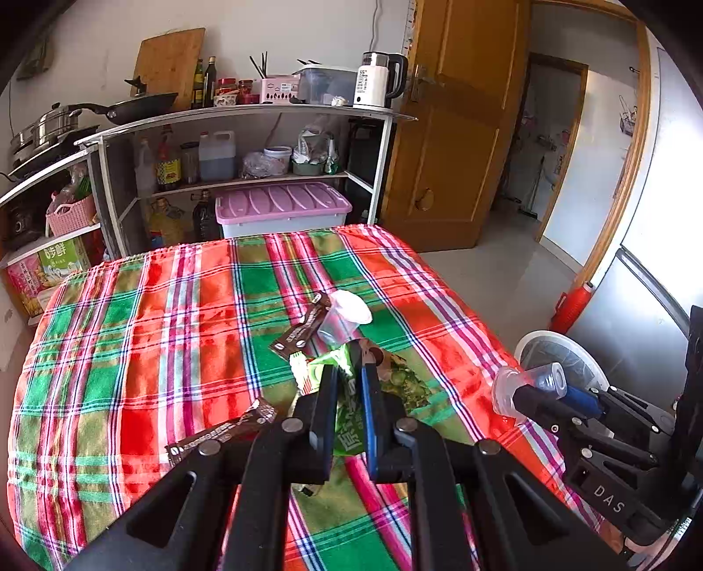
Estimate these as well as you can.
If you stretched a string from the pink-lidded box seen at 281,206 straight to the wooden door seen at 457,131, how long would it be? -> 90.4cm
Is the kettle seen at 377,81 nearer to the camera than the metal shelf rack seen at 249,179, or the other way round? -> the kettle
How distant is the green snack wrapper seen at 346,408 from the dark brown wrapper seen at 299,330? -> 14.5cm
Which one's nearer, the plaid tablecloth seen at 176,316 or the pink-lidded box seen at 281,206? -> the plaid tablecloth
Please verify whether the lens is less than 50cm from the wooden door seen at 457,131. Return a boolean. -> false
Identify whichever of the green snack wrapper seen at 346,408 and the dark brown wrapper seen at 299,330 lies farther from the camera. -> the dark brown wrapper
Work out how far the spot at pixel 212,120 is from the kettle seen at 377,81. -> 70.3cm
